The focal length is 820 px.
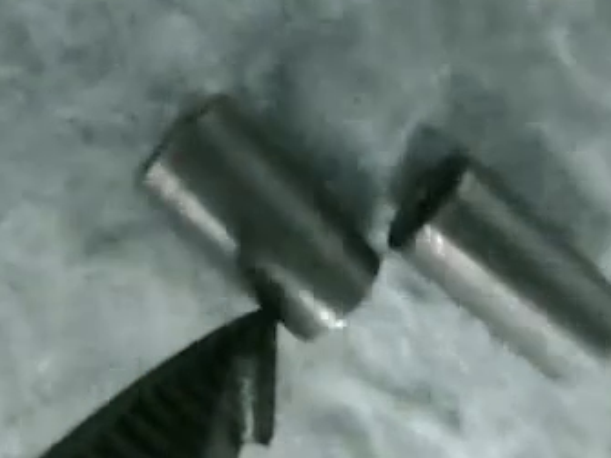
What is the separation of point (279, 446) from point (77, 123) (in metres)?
0.061

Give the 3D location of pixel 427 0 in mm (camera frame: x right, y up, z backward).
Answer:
(18, 33, -118)

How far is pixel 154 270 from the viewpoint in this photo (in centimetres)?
12.8

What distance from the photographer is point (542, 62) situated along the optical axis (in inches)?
4.79

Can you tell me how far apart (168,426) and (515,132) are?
0.219 feet

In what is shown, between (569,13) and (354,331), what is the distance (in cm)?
5.9

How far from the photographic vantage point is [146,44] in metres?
0.118

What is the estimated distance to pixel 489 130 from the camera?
0.124 metres

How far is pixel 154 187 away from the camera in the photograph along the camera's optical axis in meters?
0.113

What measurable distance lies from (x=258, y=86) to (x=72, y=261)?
1.54 inches

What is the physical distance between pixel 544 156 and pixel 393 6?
0.109ft

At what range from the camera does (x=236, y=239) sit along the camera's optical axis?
0.376ft

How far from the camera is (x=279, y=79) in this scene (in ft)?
0.394

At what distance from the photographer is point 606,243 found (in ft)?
0.428

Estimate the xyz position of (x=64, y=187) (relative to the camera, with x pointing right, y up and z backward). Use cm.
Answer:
(-3.6, 0.6, -12.4)

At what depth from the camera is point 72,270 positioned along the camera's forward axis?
0.128m

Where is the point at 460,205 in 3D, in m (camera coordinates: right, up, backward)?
(0.022, 0.003, -0.117)
